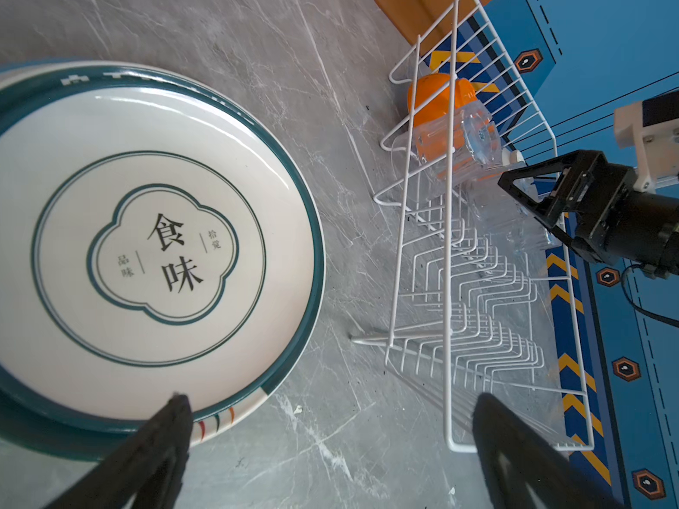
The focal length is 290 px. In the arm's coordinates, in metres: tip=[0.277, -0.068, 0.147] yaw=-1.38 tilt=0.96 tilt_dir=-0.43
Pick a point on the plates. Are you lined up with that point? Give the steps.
Plates: pixel (132, 238)
Going straight down, the gripper lands at: (216, 376)
Offset right in the image ≈ -0.051 m
Offset up in the image ≈ 0.073 m
Image right, in the arm's axes = (cos(yaw), sin(yaw)) = (cos(-1.38), sin(-1.38)) = (0.190, -0.982)
Image up, in the arm's axes = (-sin(yaw), cos(yaw)) = (0.982, 0.190)
Move = offset right × image right + offset up × image up = -0.051 × (0.190, -0.982) + 0.073 × (0.982, 0.190) = (0.062, 0.064) m
Target = tip + move = (0.277, -0.068) + (0.062, 0.064) = (0.339, -0.004) m
Distance to move = √(0.062² + 0.064²) = 0.089 m
Lined up (within 0.02 m)? 0.089 ≥ 0.02, so no
